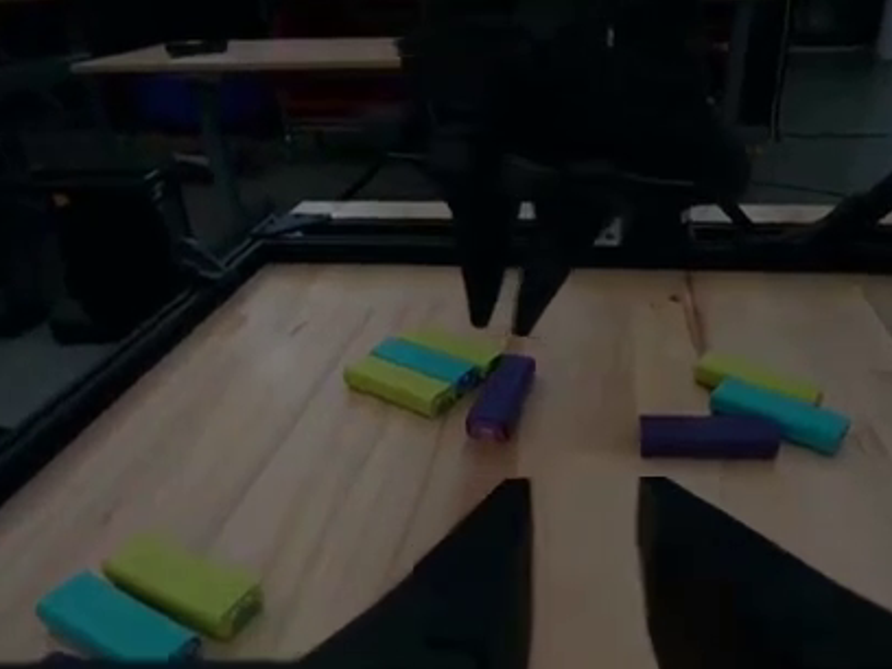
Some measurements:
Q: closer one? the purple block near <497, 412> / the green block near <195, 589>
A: I'd say the green block.
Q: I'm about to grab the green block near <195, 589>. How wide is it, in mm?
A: 27 mm, roughly.
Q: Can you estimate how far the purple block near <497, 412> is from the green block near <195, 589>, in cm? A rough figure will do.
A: Close to 18 cm.
